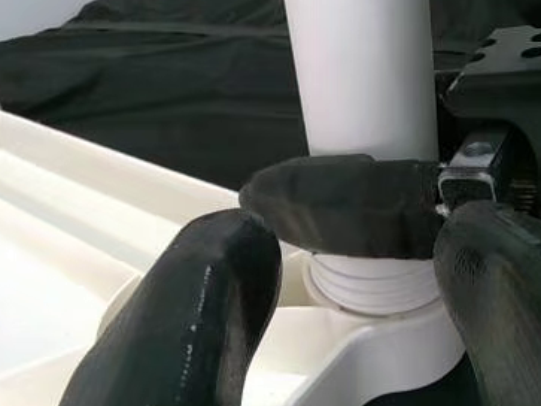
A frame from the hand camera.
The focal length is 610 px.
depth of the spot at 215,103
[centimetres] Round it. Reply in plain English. 38 centimetres, roughly.
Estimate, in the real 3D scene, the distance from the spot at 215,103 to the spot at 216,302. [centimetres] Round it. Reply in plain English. They're about 32 centimetres apart.
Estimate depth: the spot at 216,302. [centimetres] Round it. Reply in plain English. Around 7 centimetres.
